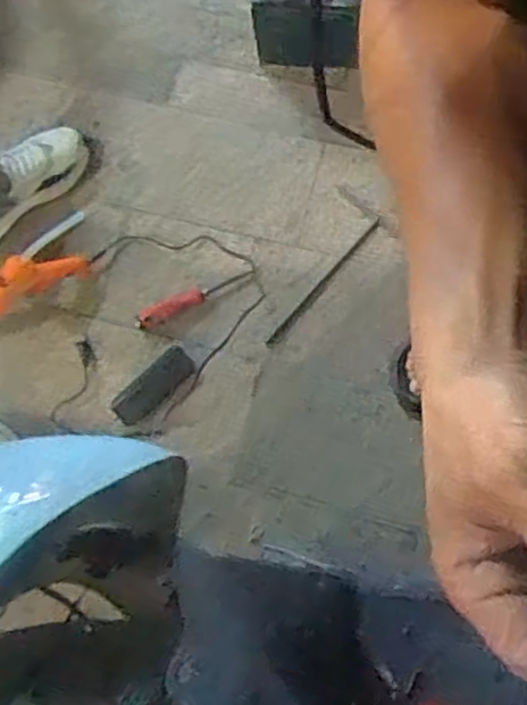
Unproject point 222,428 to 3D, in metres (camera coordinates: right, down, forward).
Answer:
(-0.062, 0.113, 1.180)

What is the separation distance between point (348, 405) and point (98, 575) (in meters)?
0.481

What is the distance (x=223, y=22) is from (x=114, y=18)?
0.194 metres

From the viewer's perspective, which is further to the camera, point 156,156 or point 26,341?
point 156,156

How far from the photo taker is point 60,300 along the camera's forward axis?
45.95 inches

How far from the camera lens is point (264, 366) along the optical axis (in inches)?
47.51

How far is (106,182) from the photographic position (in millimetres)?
1250

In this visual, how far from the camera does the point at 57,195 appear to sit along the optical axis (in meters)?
1.204

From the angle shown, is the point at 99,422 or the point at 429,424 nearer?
the point at 429,424

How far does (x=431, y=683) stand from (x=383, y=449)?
0.404 m

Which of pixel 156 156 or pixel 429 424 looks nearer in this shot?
pixel 429 424

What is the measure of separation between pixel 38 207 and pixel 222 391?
1.294 ft

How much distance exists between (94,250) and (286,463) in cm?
43.5

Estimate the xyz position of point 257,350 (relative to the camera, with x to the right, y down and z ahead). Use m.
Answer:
(-0.009, -0.003, 1.209)

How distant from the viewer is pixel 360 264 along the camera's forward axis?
1.225m

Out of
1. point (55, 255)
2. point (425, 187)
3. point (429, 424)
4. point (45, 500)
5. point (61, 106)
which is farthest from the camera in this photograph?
point (61, 106)

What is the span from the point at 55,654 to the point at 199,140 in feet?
2.730

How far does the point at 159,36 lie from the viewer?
4.382 ft

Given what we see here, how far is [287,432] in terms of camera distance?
1.187 meters

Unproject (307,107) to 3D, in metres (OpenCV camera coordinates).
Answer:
(0.074, -0.413, 1.289)

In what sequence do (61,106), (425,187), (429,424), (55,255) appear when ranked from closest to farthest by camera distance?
(429,424) → (425,187) → (55,255) → (61,106)

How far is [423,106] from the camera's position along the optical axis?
341 millimetres

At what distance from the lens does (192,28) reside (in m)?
1.338
